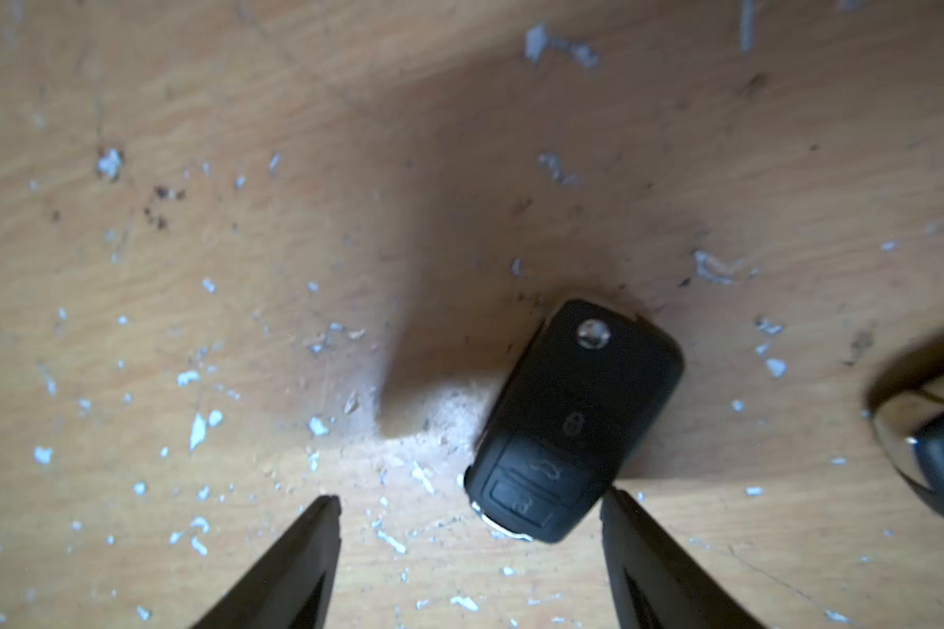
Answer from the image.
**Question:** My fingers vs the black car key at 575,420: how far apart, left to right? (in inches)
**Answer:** 1.0 right

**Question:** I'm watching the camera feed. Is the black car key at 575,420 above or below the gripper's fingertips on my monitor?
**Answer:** above

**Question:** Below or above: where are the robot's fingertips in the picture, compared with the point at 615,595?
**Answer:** above

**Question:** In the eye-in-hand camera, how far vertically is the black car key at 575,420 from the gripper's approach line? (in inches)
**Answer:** 1.2 up

